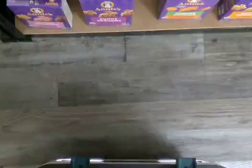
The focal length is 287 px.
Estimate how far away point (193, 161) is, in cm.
63.7
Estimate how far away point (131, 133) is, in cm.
98.4
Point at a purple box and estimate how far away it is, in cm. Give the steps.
Position in the image: (40, 13)
Edge pixels: (15, 14), (71, 14)
Span in the image = 71 - 15 = 56 px
Real span: about 15.9 cm
Depth = focal length * real span / span in the image = 287 * 15.9 / 56 = 81.5 cm
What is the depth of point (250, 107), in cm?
97.8
